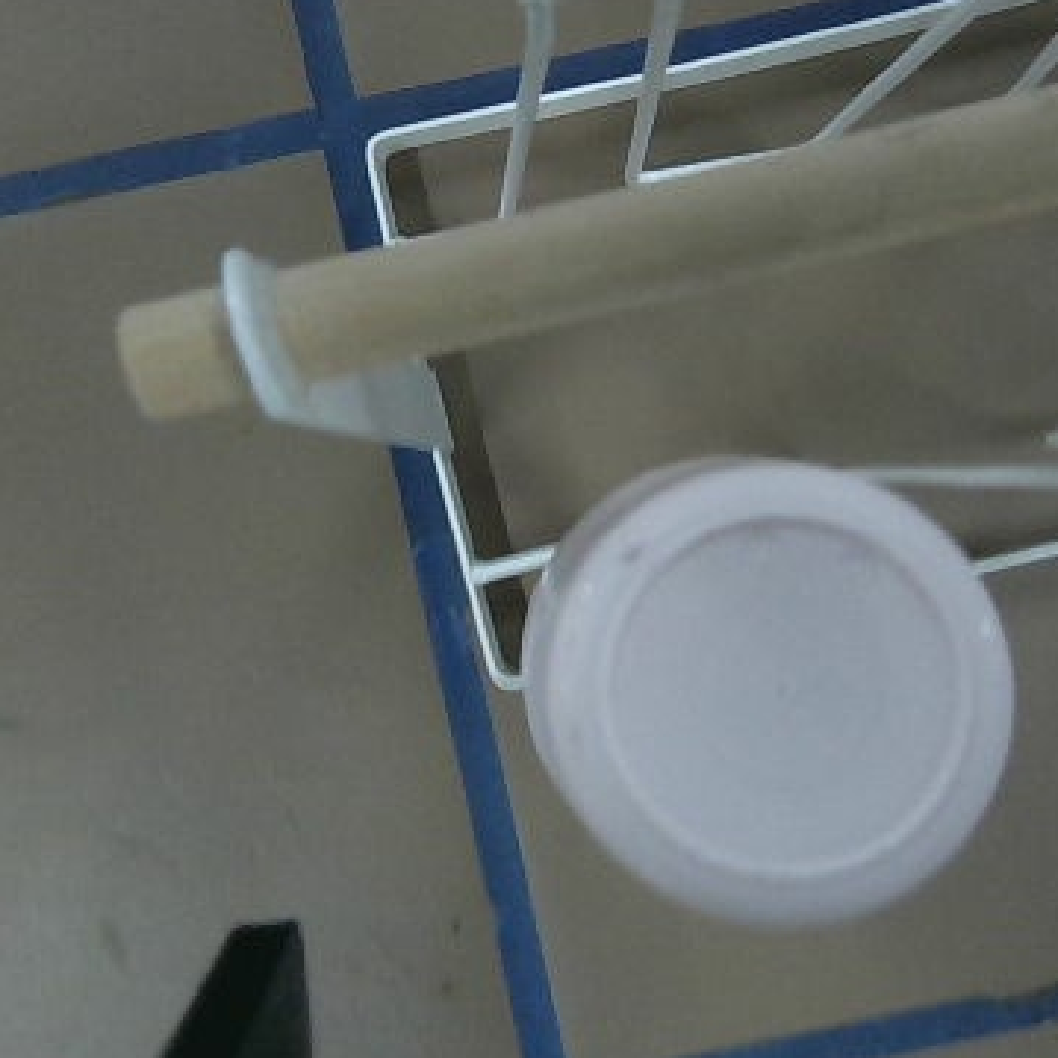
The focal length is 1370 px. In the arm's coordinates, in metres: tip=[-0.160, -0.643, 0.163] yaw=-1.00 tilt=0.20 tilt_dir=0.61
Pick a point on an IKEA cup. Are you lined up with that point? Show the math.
IKEA cup: at (773, 694)
Going straight down, the gripper lands at: (712, 938)
Error right in the picture ≈ 0.008 m
Error up in the picture ≈ 0.029 m
Picture right, in the arm's axes = (cos(yaw), sin(yaw)) = (cos(-1.00), sin(-1.00)) = (0.540, -0.841)
Picture up, in the arm's axes = (-sin(yaw), cos(yaw)) = (0.841, 0.540)
Move = error right × picture right + error up × picture up = 0.008 × (0.540, -0.841) + 0.029 × (0.841, 0.540) = (0.029, 0.009) m
Goal = tip + move = (-0.160, -0.643) + (0.029, 0.009) = (-0.131, -0.634) m
Length of the move = √(0.029² + 0.009²) = 0.030 m
Lined up (within 0.02 m)? 0.030 ≥ 0.02, so no
